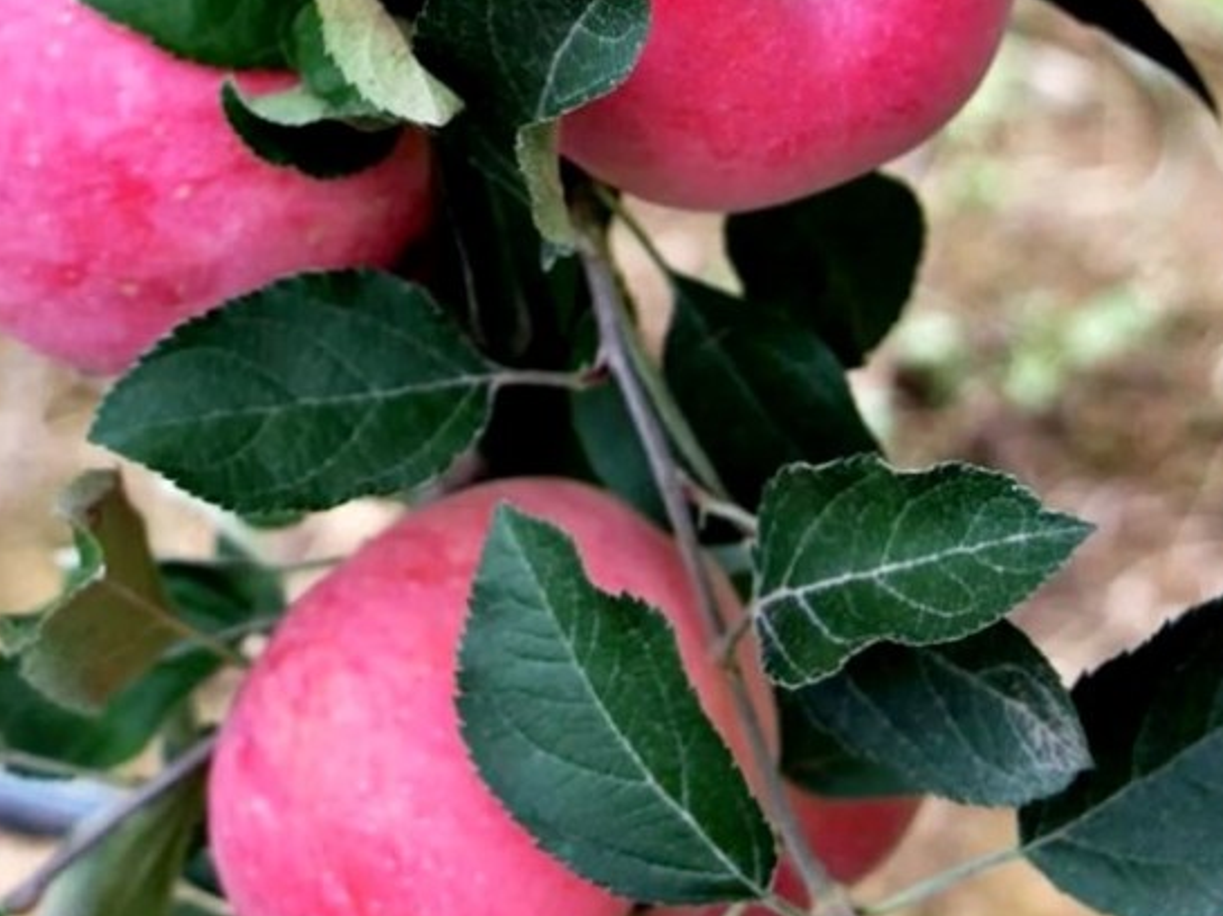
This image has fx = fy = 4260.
Query: how far the green leaf seen at (x=600, y=730) from the leaf stem seen at (x=696, y=569)
Result: 1.5 inches
Query: Distance of the green leaf seen at (x=600, y=730) from the lens?
Result: 20.1 inches
